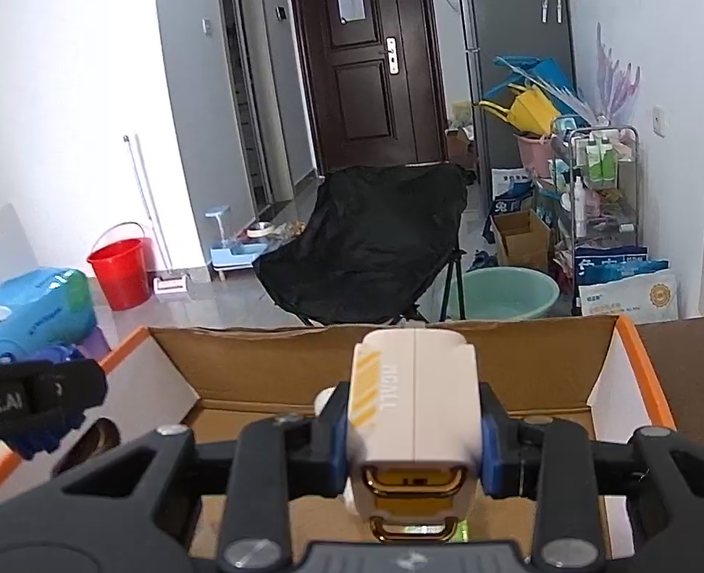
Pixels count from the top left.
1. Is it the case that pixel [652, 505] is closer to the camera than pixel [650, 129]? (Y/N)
Y
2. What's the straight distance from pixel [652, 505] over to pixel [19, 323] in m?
The segment joining pixel [652, 505] and pixel [19, 323] has a length of 0.38 metres.
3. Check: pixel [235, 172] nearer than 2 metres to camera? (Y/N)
N
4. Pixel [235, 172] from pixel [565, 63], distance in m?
The distance of pixel [235, 172] from pixel [565, 63] is about 2.00 metres.
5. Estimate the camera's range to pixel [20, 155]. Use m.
As far as I can tell, pixel [20, 155] is 2.66 metres from the camera.
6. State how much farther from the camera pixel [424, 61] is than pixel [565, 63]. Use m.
Behind pixel [565, 63], at a greater camera distance, sits pixel [424, 61], by 1.71 metres.
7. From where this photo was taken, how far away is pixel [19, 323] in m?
The depth at pixel [19, 323] is 0.33 metres.
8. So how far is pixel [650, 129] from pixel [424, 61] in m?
The straight-line distance between pixel [650, 129] and pixel [424, 61] is 3.01 metres.
